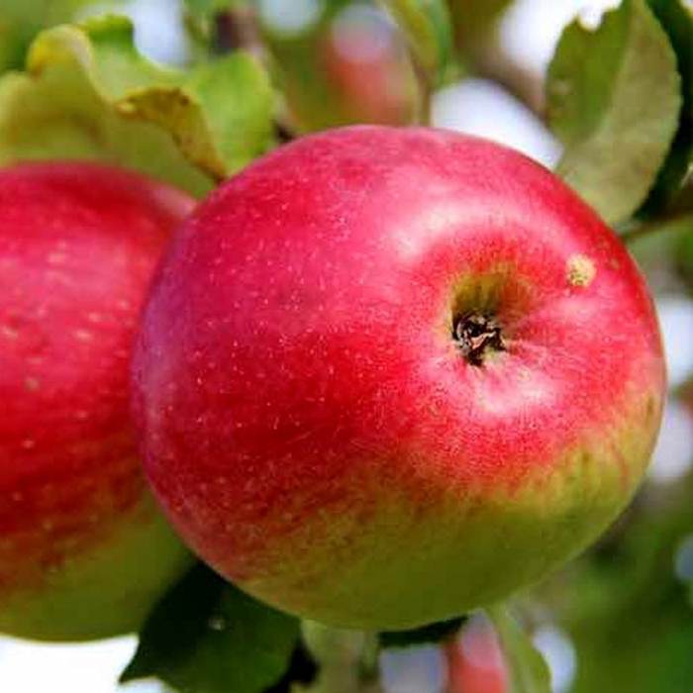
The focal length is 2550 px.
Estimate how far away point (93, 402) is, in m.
0.408
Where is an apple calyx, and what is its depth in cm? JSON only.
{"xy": [477, 337], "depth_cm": 36.9}
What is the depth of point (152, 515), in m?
0.416
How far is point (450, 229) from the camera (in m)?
0.367
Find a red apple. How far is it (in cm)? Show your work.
Pixel: (395, 376)
Edges: (142, 420), (656, 333)
Apparent size = sqrt((656 - 142)**2 + (420 - 333)**2) = 521 px
True size ~ 7.5 cm
Distance from the camera = focal length * true size / apparent size = 2550 * 7.5 / 521 = 36.7 cm
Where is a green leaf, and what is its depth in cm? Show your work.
Pixel: (421, 634)
Edges: (380, 643), (465, 620)
Apparent size = sqrt((465 - 380)**2 + (643 - 620)**2) = 88 px
True size ~ 1.5 cm
Distance from the camera = focal length * true size / apparent size = 2550 * 1.5 / 88 = 43.5 cm
